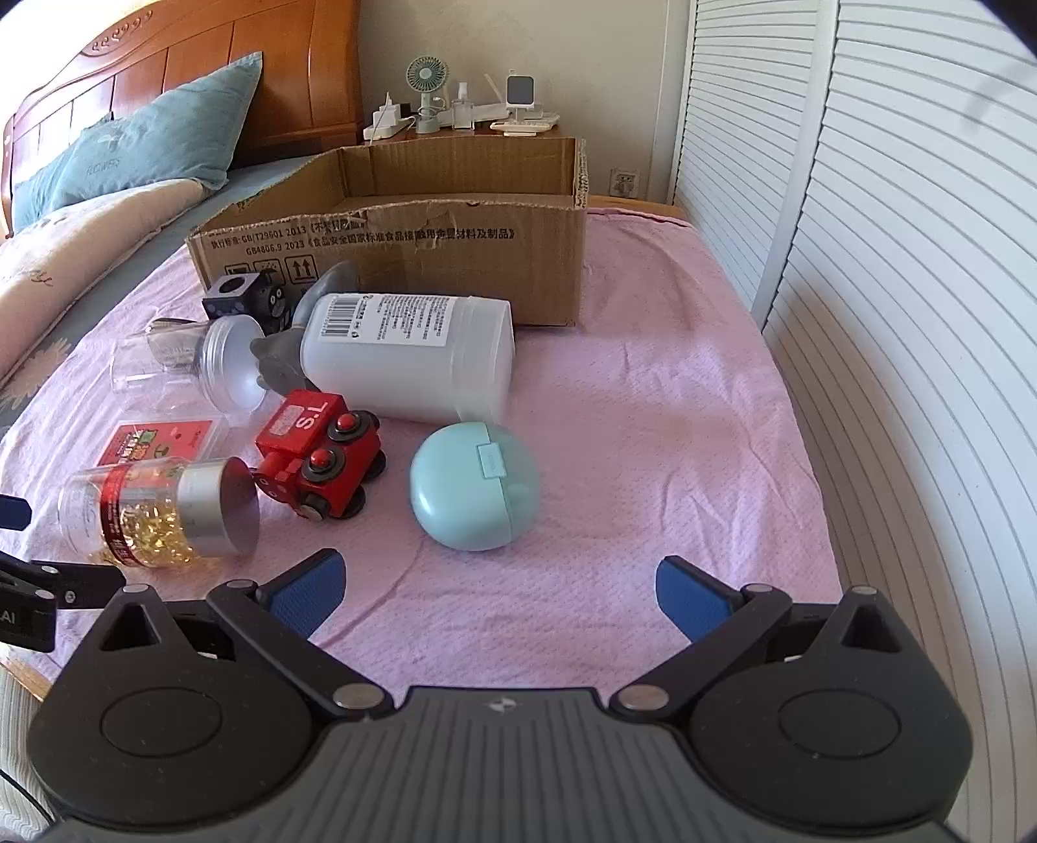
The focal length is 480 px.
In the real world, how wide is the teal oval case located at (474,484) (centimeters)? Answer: 4.9 centimeters.
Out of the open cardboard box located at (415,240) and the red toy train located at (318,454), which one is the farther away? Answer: The open cardboard box.
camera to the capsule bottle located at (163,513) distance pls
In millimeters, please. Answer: 148 millimeters.
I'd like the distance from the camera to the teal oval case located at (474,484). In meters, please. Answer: 0.176 meters.
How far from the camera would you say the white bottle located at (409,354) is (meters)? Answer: 0.178 meters.
